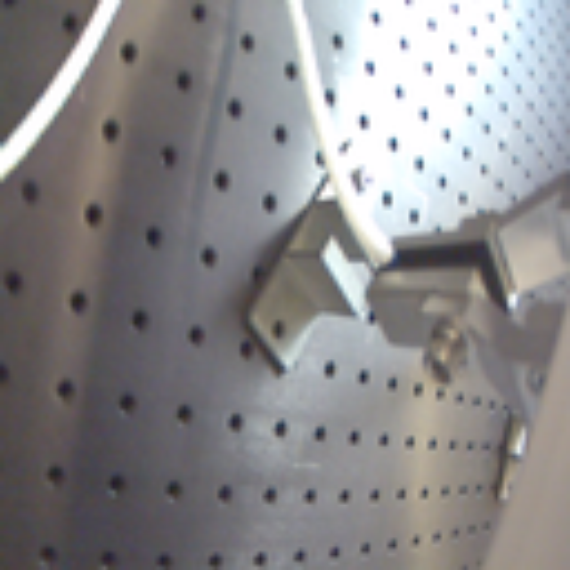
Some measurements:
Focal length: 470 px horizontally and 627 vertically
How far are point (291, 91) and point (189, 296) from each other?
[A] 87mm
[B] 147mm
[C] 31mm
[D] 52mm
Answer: A
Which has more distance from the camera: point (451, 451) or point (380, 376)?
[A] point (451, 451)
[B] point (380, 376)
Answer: A
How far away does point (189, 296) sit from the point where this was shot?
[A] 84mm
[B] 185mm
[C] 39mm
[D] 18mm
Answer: B
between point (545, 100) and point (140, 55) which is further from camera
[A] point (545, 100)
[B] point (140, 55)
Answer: A
